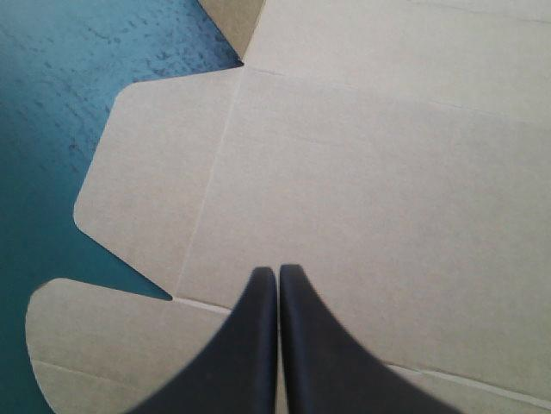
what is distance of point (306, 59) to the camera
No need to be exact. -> Roughly 35 centimeters.
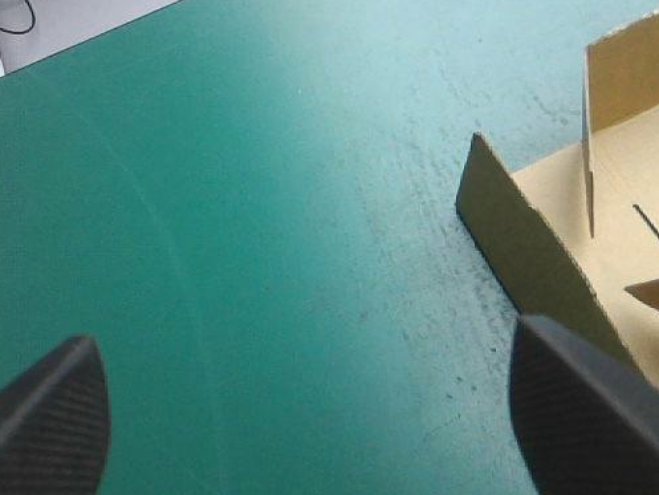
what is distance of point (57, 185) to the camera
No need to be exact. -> Roughly 59 centimeters.
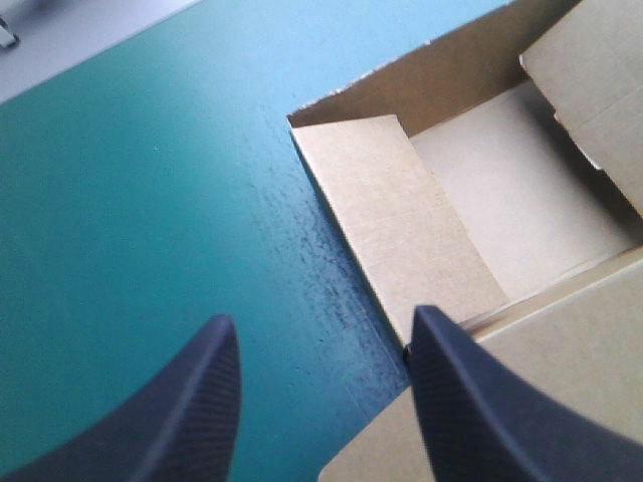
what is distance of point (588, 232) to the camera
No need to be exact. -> Roughly 41 centimeters.
